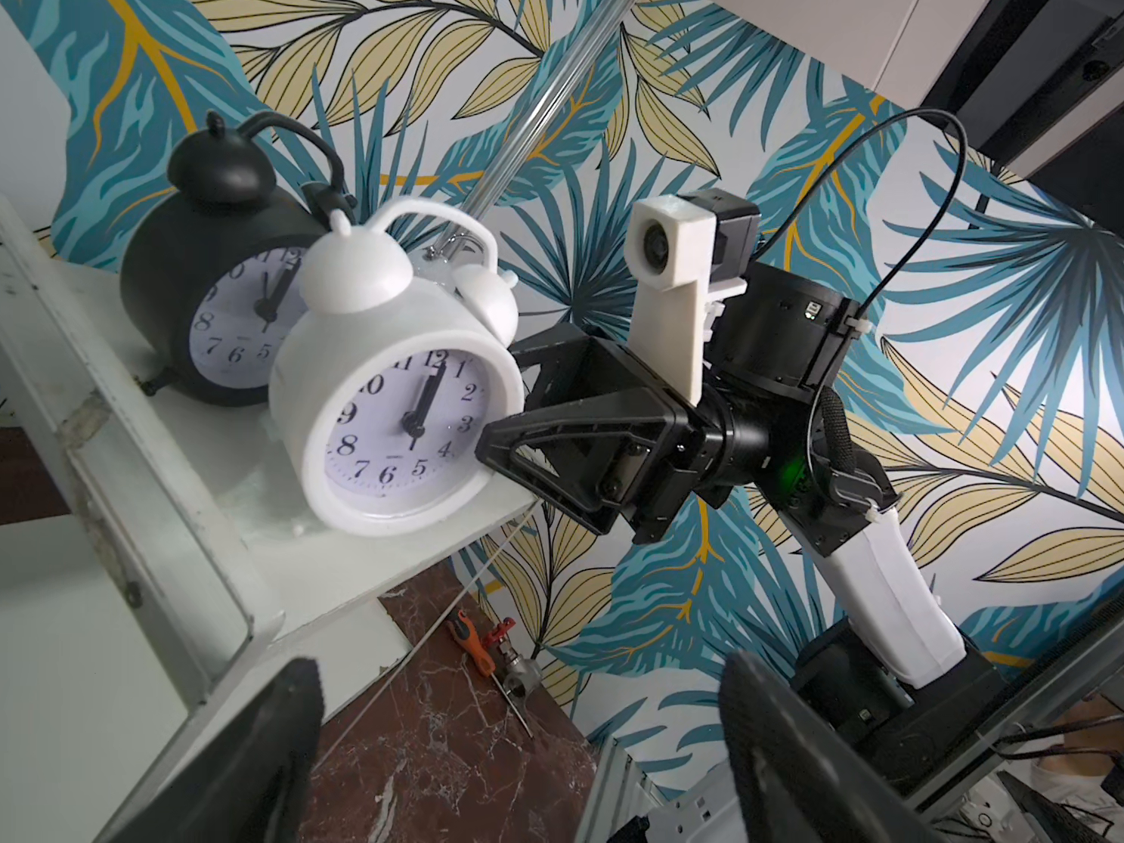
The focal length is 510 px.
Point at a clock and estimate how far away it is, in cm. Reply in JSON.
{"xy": [397, 372], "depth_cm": 17.3}
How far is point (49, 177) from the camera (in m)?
0.458
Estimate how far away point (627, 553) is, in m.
0.816
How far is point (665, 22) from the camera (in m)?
0.829
